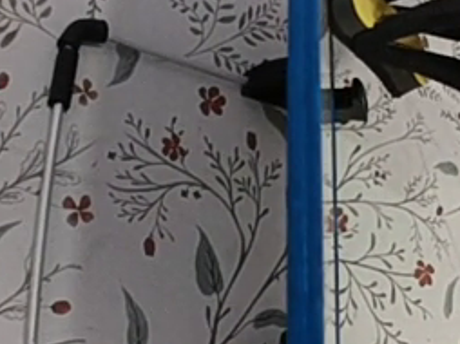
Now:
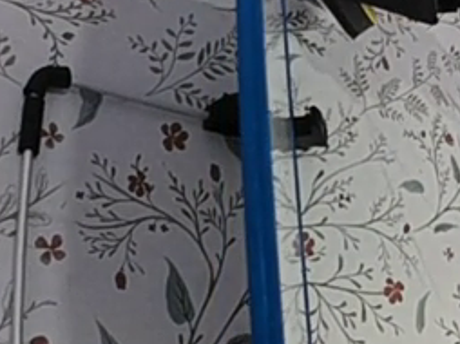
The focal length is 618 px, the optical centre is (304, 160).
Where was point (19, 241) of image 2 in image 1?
[43, 200]
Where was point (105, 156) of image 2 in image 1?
[140, 117]
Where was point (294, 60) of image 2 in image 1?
hidden
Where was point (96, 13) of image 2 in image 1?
out of view
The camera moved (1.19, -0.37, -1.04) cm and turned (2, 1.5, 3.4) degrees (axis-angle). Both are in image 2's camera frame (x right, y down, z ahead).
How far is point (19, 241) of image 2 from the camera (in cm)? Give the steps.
In image 1: (43, 200)
Lens distortion: too large to triangulate
Depth by eye ≈ 24.6 cm
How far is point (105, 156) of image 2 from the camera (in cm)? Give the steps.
In image 1: (140, 117)
Lens distortion: too large to triangulate
Depth by eye ≈ 28.9 cm
